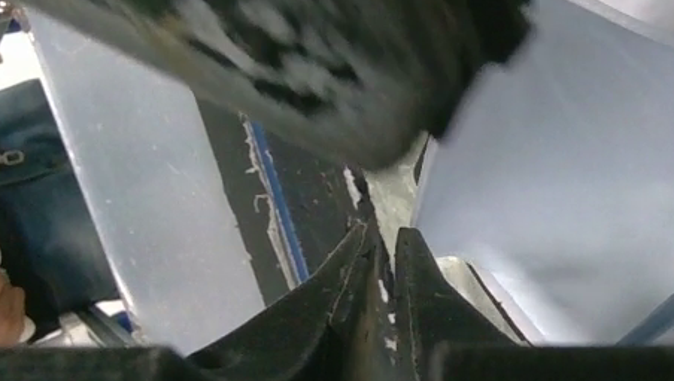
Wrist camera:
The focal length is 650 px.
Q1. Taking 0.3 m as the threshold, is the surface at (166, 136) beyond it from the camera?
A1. Yes

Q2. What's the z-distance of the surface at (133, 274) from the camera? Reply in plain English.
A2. Along the camera's viewing axis, the surface at (133, 274) is 0.618 m out.

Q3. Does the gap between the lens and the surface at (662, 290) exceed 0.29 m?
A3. No

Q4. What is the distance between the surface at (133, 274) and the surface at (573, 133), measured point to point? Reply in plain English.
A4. In the real scene, the surface at (133, 274) and the surface at (573, 133) are separated by 0.543 m, point to point.

